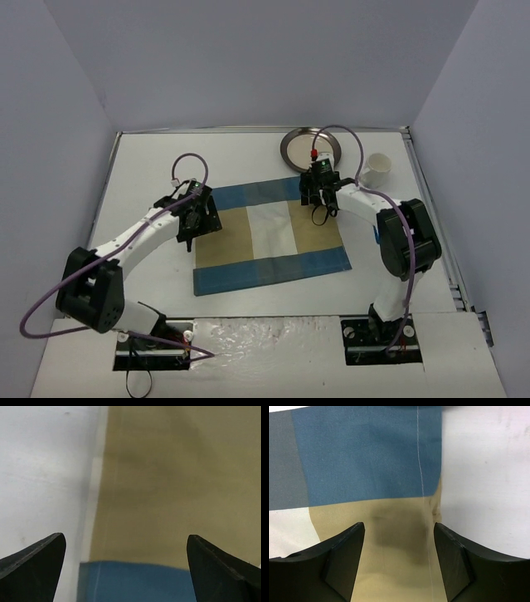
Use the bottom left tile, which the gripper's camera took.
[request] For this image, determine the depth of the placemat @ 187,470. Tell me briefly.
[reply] Looks like 0.231 m.
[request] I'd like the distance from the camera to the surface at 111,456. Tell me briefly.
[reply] It's about 0.219 m away.
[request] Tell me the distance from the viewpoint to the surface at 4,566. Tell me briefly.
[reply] 0.091 m or so.
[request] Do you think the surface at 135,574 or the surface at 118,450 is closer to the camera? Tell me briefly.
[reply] Pretty sure it's the surface at 118,450.
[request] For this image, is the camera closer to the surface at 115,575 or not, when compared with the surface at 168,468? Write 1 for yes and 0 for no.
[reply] 0
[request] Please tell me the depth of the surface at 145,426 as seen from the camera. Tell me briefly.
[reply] 0.213 m or so.
